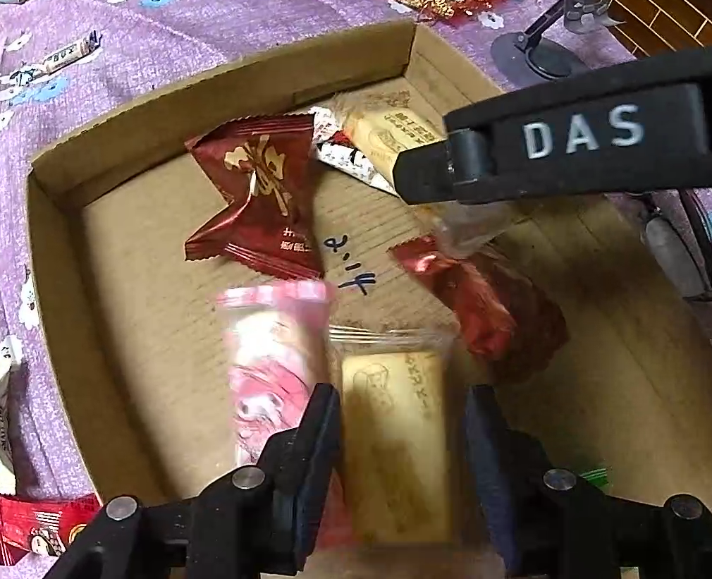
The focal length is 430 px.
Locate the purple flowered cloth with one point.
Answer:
(55, 7)

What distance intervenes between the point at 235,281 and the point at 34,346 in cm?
9.5

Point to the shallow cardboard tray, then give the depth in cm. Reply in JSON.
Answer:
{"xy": [55, 247], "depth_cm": 14.6}

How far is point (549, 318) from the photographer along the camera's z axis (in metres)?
0.139

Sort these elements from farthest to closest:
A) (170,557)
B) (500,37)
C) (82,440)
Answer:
(500,37)
(82,440)
(170,557)

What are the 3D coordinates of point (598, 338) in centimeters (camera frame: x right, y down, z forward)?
(10.6, 2.2, 16.8)

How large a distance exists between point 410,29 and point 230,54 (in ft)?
0.333

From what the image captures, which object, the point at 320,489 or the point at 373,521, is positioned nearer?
the point at 320,489

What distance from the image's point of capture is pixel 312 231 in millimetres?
172

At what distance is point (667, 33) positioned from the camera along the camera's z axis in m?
0.552

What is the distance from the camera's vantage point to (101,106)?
0.197 meters

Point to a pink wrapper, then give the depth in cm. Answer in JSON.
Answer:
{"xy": [274, 360], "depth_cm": 13.6}

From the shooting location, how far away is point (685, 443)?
149 millimetres

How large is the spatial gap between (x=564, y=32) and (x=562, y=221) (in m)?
0.196

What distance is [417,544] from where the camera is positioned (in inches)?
4.73

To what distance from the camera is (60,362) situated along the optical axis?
116 mm

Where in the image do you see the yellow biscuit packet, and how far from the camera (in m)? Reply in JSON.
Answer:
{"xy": [396, 452], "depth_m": 0.132}

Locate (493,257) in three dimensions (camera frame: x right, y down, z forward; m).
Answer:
(0.048, -0.011, 0.147)

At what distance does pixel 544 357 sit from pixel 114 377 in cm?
16.0

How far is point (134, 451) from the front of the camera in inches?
5.13

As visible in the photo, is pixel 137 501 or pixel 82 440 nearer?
pixel 137 501
